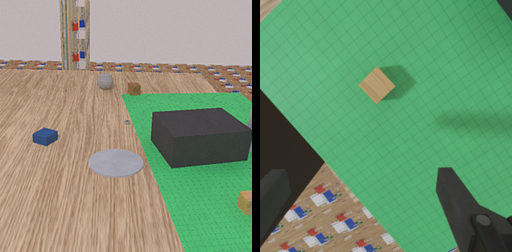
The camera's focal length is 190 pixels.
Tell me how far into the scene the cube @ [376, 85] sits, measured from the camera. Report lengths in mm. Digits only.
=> 184
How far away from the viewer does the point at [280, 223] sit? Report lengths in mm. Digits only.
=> 1366
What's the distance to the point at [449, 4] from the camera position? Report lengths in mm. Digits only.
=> 189
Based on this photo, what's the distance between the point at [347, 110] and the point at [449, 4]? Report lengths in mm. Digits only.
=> 151
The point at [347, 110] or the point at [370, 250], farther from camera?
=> point at [370, 250]
